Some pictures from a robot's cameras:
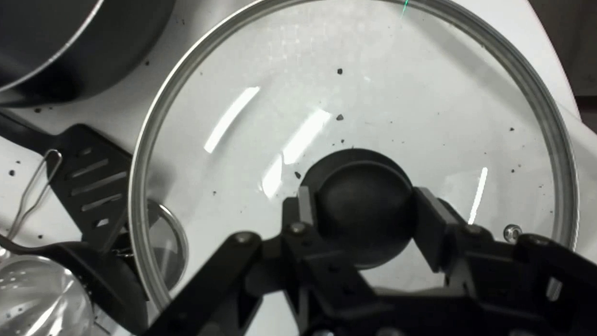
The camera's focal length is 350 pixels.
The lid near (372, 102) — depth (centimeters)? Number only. 29.8
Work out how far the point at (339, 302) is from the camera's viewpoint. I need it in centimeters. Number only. 8.6
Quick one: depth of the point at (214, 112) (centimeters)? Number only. 30.7
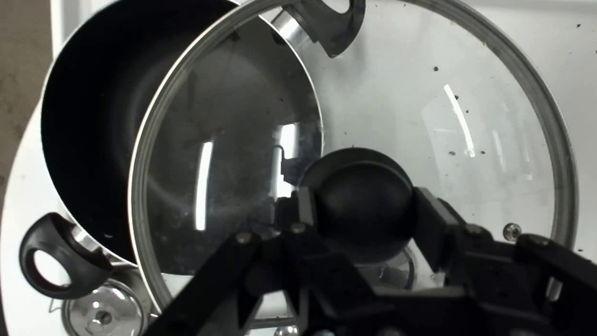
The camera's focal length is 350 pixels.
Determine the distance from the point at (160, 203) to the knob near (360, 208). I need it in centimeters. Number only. 12.7
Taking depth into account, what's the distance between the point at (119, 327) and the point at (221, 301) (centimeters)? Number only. 39.1
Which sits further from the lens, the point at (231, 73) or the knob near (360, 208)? point at (231, 73)
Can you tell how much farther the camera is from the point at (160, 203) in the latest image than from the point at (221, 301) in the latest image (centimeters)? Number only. 12.6
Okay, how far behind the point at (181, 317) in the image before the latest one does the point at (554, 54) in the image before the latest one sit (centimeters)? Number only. 20.4
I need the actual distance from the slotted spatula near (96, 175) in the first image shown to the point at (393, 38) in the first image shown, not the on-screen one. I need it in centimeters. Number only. 27.0
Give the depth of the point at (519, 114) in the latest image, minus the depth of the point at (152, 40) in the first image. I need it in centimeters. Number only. 10.3
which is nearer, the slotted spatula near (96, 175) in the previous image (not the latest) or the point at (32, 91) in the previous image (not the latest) point at (32, 91) in the previous image (not the latest)
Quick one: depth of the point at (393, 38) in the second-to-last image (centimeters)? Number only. 29.2
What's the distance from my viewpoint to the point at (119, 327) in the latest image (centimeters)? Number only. 40.1
